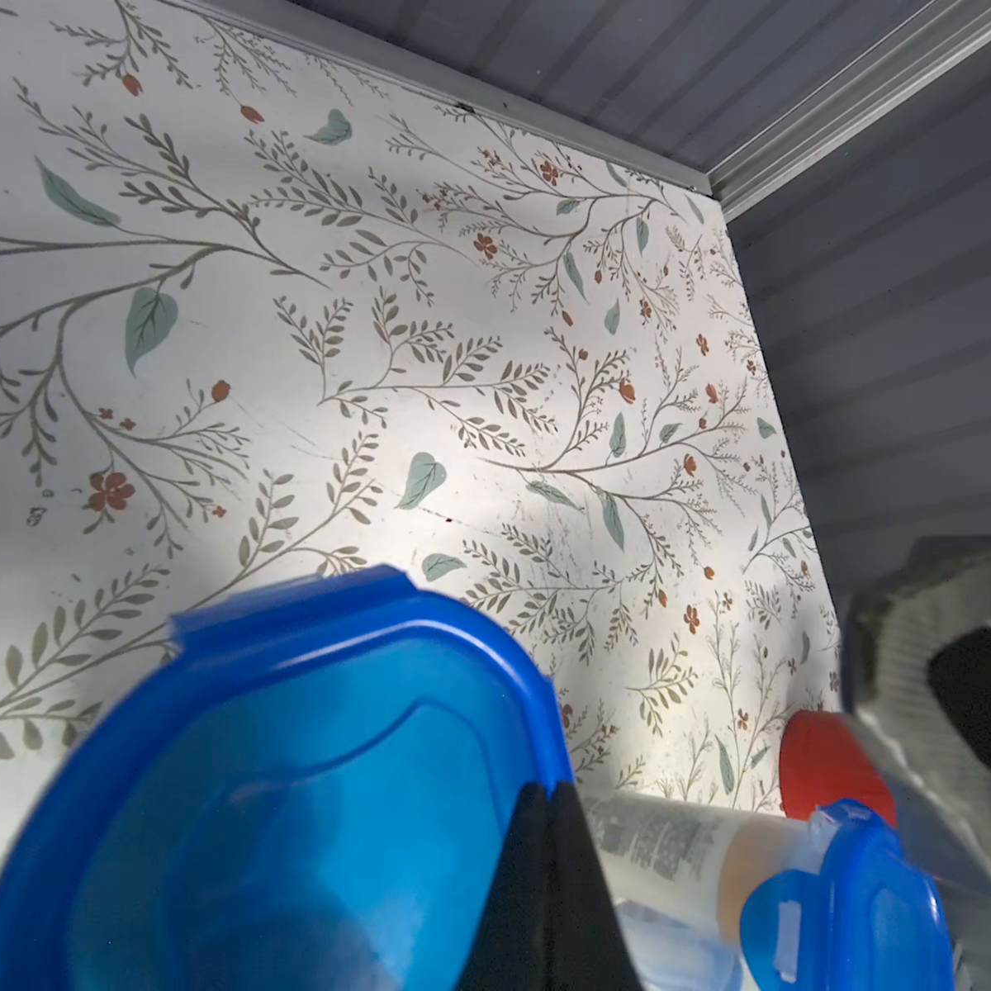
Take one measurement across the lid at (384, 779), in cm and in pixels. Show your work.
True size: about 7.2 cm
Opposite edges: (56, 779), (572, 779)
Size in the image = 572 - 56 = 516 px
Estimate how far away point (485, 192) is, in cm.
33.0
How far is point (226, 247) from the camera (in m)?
0.227
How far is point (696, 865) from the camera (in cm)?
19.7
